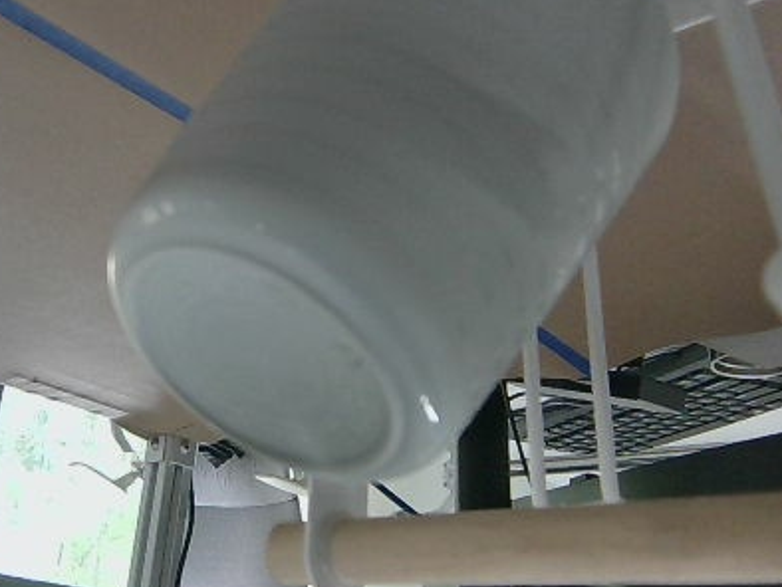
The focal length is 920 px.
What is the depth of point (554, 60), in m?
0.132
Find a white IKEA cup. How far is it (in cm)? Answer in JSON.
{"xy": [342, 252], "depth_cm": 10.9}
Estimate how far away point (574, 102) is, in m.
0.132
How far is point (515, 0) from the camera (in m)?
0.133
